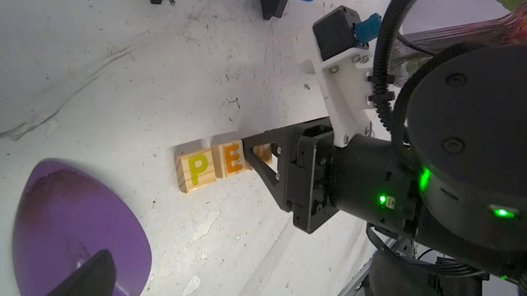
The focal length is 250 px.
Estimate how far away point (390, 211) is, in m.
0.164
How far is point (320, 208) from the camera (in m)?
0.191
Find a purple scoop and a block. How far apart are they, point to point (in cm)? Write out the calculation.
Purple scoop: pixel (74, 219), depth ≈ 15.8 cm
Block: pixel (195, 173), depth ≈ 21.8 cm
Gap across the image ≈ 6.5 cm
Depth gap = 21.8 − 15.8 = 6.0 cm
Distance = √(gap across the image² + depth gap²) = √(6.5² + 6.0²) = 8.8 cm
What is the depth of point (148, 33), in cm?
21.6
